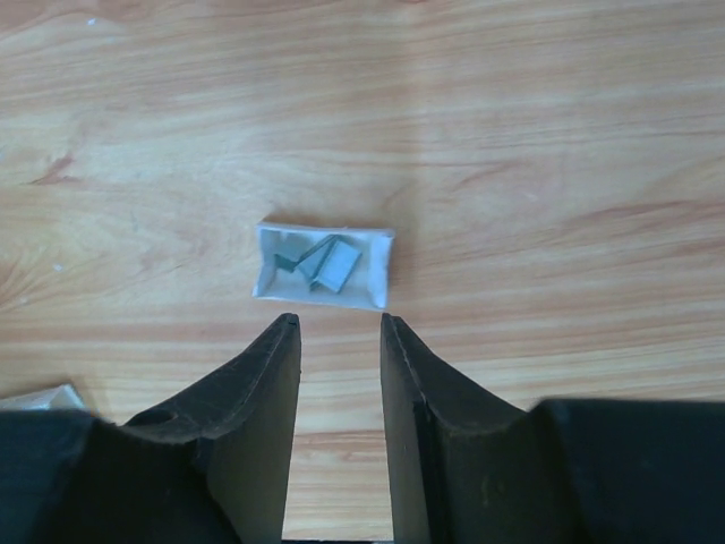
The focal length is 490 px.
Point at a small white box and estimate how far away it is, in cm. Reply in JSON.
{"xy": [282, 286], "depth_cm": 20.0}
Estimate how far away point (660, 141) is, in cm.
17.5
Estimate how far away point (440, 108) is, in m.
0.181
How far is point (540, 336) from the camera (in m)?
0.205
